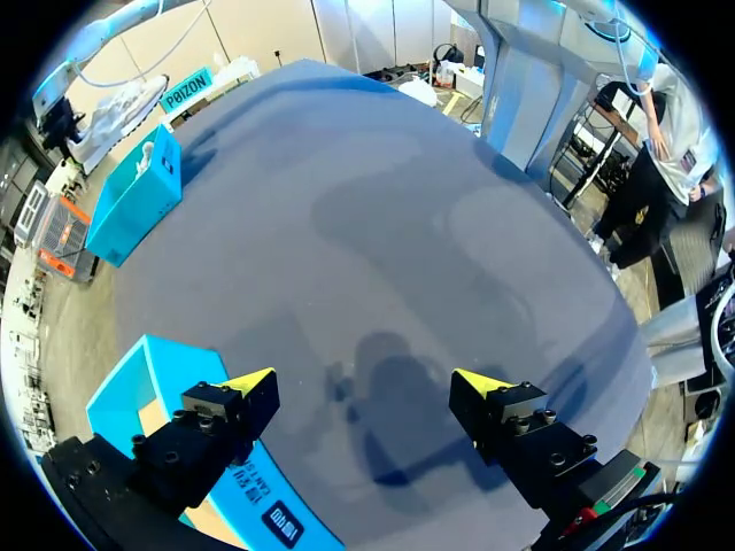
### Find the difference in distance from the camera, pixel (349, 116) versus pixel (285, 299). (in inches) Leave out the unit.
5.9

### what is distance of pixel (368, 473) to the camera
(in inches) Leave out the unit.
9.3

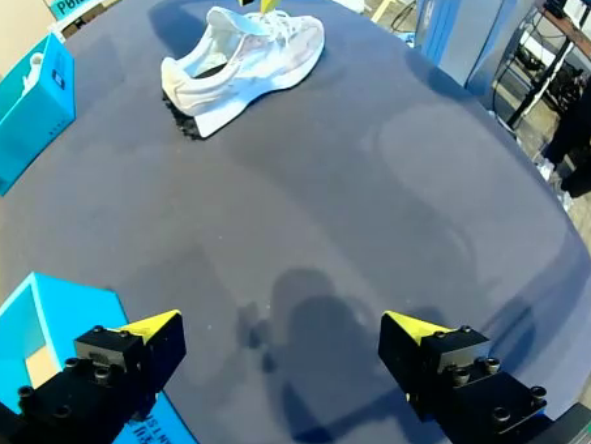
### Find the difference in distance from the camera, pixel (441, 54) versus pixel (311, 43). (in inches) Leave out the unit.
10.0

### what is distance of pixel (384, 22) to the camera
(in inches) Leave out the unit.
62.2

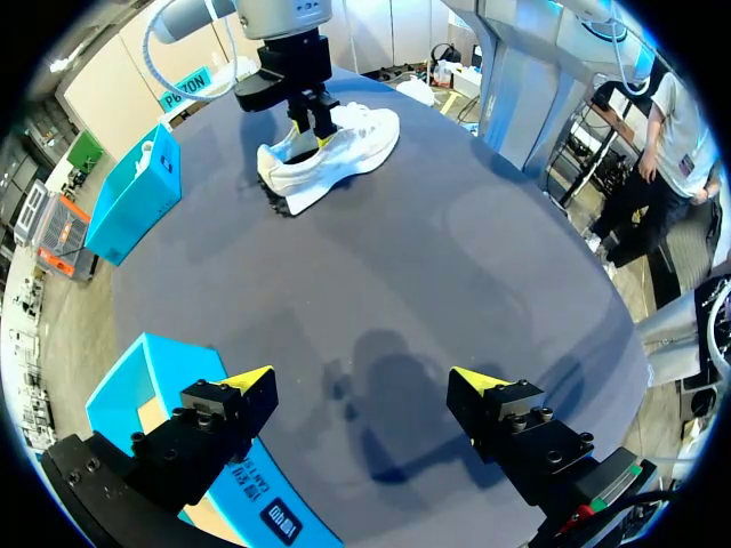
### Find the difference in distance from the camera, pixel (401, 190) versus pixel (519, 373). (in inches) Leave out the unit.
4.7

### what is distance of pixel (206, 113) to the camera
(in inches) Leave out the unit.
25.6

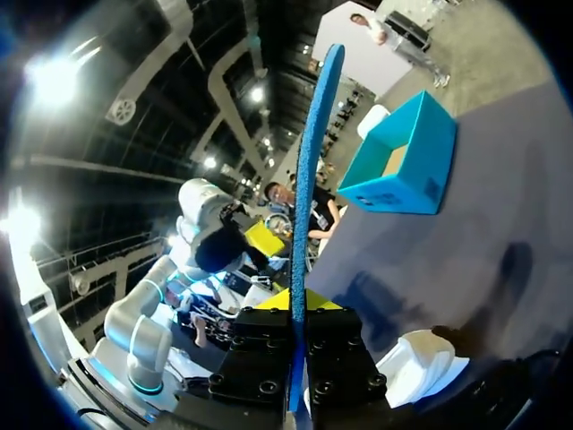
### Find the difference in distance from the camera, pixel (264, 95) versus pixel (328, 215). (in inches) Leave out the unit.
188.2

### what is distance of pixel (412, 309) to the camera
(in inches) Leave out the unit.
10.9

